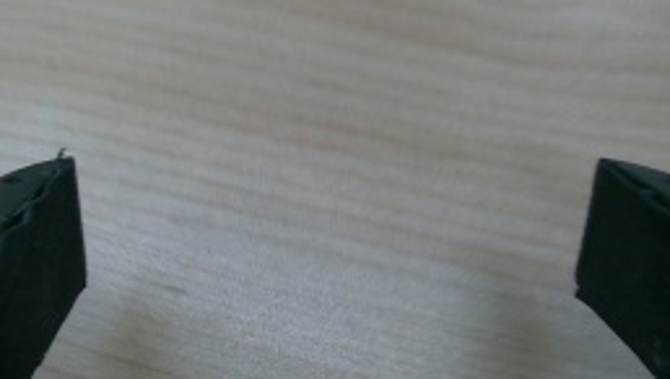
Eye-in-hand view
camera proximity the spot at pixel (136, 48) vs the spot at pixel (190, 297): the spot at pixel (190, 297)
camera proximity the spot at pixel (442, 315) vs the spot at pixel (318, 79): the spot at pixel (442, 315)
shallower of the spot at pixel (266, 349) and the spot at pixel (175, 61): the spot at pixel (266, 349)
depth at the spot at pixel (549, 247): 5 inches
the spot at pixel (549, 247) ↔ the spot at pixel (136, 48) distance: 4 inches
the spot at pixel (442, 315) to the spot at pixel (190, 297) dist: 2 inches
